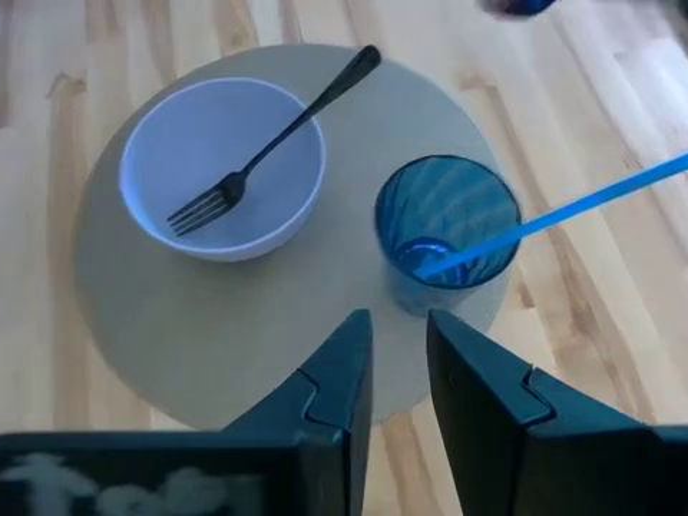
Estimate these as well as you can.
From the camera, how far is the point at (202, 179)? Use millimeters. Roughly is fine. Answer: 398
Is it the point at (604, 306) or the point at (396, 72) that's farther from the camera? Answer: point at (396, 72)
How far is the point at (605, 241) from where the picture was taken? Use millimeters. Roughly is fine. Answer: 386
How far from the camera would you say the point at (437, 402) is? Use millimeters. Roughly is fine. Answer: 100
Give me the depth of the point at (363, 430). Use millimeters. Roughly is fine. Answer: 78
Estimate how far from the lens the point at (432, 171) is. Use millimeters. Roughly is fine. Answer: 296
